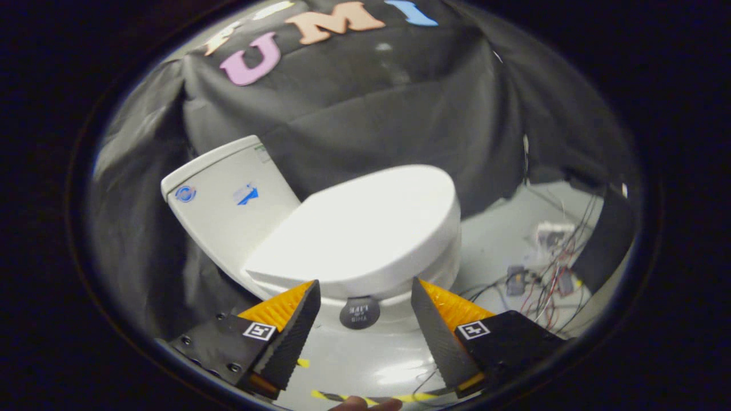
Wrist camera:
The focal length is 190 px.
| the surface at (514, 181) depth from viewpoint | 0.83 m |
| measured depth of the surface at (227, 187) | 0.40 m |
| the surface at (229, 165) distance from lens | 0.41 m |
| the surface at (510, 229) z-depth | 0.67 m |
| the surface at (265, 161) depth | 0.54 m |
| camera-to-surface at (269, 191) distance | 0.54 m |
